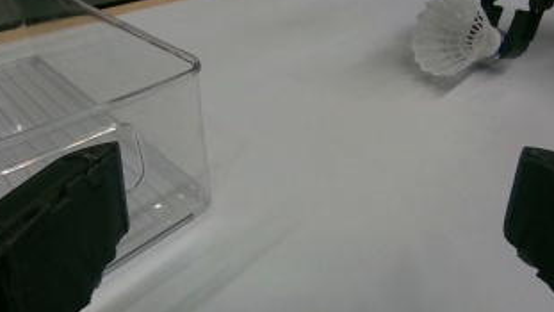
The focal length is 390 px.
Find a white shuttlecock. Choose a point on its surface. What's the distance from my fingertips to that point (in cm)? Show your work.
Where the fingertips would meet: pixel (312, 170), depth ≈ 11.4 cm
White shuttlecock: pixel (456, 38), depth ≈ 31.5 cm
Forward = object depth - fingertip depth = 31.5 - 11.4 = 20.1 cm
Right of the fingertips ≈ 13.5 cm
Down from the fingertips ≈ -9.5 cm
Total distance = √(forward² + right² + down²) = √(20.1² + 13.5² + (-9.5)²) = 26.0 cm
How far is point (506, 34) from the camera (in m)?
0.315
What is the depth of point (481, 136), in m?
0.260
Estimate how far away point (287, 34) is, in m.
0.397
